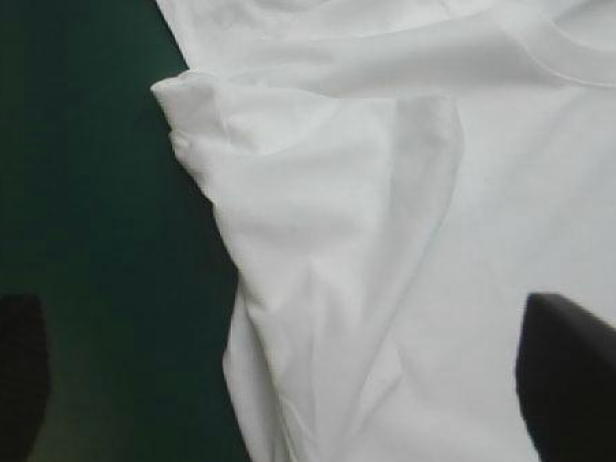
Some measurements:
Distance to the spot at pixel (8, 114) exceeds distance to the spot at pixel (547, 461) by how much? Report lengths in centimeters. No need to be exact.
23 centimetres
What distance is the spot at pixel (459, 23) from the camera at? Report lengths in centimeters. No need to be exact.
34 centimetres
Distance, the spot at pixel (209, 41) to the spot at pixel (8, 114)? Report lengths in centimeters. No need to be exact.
11 centimetres
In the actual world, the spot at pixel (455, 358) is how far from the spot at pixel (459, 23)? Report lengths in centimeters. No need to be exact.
17 centimetres
